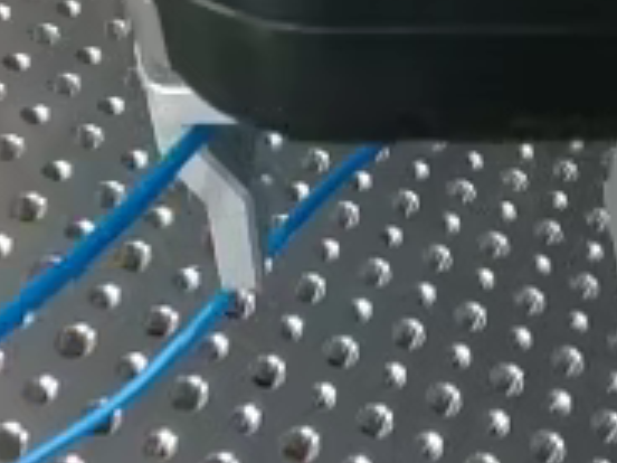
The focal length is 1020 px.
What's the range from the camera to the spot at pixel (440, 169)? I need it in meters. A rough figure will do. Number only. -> 0.30
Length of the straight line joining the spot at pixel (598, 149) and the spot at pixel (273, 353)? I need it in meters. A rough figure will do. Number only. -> 0.14
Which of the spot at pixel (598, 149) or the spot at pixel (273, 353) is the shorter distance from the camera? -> spot at pixel (273, 353)
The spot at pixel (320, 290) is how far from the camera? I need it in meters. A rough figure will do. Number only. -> 0.27
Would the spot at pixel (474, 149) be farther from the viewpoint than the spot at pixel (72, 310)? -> yes
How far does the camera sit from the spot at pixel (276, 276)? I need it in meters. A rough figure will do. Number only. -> 0.26
